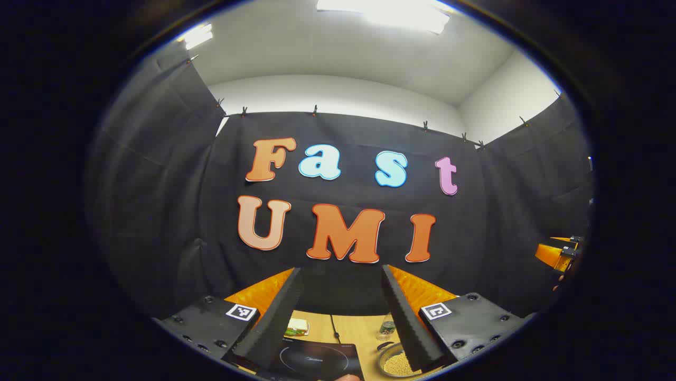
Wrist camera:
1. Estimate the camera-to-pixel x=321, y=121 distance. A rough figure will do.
0.96 meters or so.
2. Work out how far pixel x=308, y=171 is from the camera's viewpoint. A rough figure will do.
Close to 0.85 meters.
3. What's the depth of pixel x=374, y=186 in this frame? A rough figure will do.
Maybe 0.83 meters.
